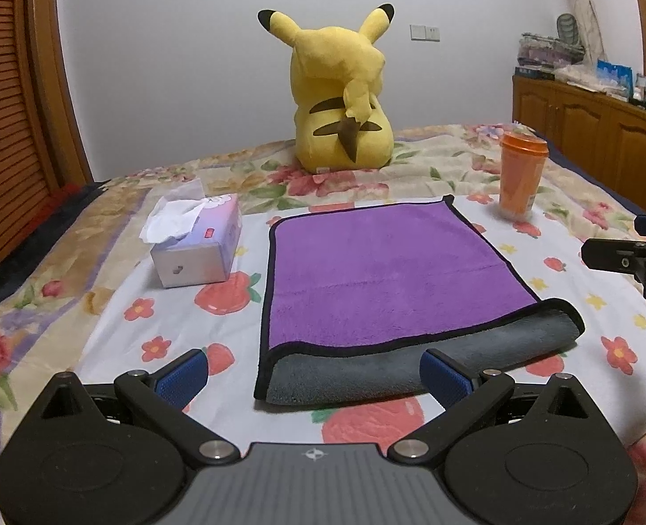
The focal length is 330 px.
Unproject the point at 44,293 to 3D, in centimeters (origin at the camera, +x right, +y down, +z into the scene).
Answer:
(-45.2, 4.4, 38.9)

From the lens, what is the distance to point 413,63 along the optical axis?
1.507 m

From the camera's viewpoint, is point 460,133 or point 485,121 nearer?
point 460,133

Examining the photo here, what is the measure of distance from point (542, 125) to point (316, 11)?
1.352 m

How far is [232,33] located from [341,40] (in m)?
1.118

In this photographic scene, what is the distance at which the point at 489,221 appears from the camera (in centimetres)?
47.2

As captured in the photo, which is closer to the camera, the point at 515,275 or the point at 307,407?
the point at 307,407

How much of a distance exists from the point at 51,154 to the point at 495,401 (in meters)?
1.022

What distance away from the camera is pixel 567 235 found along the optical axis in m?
0.426

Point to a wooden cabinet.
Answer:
(597, 120)

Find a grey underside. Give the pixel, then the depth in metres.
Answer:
(402, 368), 0.249 metres

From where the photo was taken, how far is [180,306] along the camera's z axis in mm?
355

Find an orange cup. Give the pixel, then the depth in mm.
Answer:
(519, 173), 426 mm

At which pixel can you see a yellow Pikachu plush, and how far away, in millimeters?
[340,102], 676 millimeters

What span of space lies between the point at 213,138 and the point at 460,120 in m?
1.414

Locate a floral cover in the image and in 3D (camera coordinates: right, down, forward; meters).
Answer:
(70, 288), at (-0.404, 0.038, 0.412)

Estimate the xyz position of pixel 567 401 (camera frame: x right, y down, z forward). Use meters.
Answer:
(0.074, 0.041, 0.072)

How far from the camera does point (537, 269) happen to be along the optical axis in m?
0.361

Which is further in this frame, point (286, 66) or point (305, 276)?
point (286, 66)

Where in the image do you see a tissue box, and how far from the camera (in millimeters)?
[194, 244], 363 millimeters

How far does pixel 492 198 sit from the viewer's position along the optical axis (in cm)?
55.3

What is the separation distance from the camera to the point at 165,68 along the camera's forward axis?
1356mm

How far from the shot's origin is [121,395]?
0.077 m
